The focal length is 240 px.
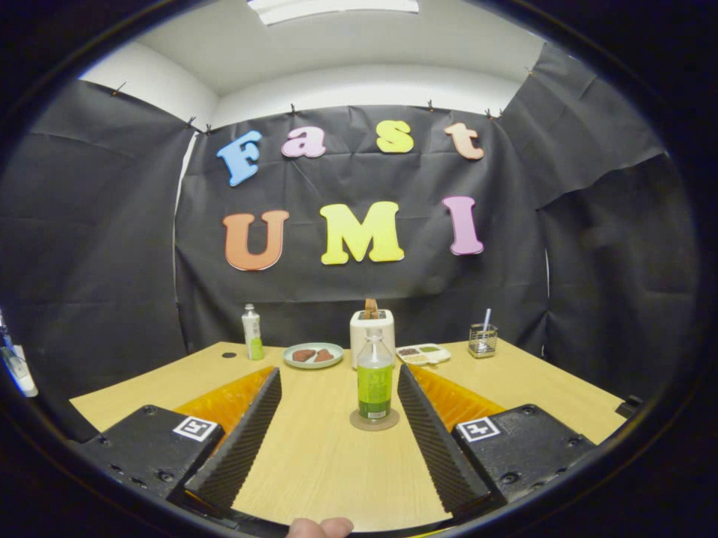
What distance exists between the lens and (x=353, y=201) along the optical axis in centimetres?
97.5

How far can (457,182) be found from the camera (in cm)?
97.5

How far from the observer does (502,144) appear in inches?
38.60

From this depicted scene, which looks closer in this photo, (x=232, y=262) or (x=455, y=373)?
(x=455, y=373)

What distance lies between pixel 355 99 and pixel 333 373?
1.485 metres

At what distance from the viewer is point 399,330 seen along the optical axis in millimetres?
928

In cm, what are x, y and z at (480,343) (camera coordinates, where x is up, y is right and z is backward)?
(-25.9, 37.9, -64.3)

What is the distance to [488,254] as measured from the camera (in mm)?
951

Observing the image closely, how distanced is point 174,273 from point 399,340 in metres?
1.070

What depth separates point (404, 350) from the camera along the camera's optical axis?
2.377 ft

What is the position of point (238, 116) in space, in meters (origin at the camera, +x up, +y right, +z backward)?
(1.083, -0.711, -1.026)

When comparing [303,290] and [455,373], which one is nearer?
[455,373]

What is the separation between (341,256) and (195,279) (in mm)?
669

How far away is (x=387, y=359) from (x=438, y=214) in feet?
2.569

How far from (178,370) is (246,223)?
0.750 m

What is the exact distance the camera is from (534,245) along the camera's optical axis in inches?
37.02

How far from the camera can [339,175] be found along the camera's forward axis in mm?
975

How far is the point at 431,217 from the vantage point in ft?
3.162

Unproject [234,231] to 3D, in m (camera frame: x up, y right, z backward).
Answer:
(0.197, -0.551, -0.961)

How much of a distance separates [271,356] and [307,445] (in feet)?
1.764

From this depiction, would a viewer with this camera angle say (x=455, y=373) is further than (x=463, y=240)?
No
